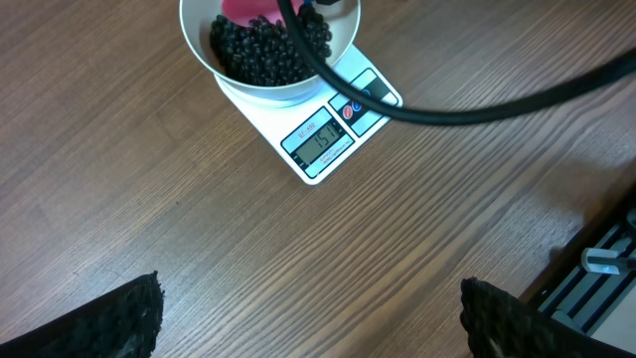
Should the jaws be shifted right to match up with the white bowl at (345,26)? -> yes
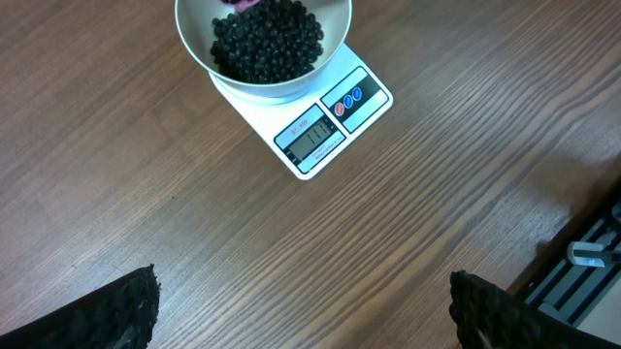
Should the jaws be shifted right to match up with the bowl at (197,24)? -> no
